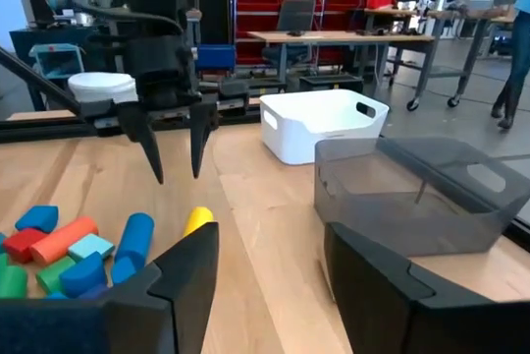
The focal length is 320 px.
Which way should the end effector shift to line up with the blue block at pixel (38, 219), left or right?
Left.
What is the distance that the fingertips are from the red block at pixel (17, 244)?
About 32.5 cm.
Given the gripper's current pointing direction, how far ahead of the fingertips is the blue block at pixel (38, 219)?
About 22.4 cm.
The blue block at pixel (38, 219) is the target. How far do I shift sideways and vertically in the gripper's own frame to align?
24.0 cm left, 11.5 cm down.
